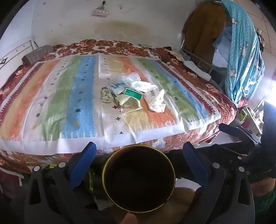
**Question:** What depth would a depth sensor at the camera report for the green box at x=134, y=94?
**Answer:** 39.3 cm.

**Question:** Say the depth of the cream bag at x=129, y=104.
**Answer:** 42.4 cm.

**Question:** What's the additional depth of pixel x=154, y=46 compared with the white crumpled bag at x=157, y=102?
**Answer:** 81.0 cm.

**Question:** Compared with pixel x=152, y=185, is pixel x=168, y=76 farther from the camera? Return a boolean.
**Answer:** True

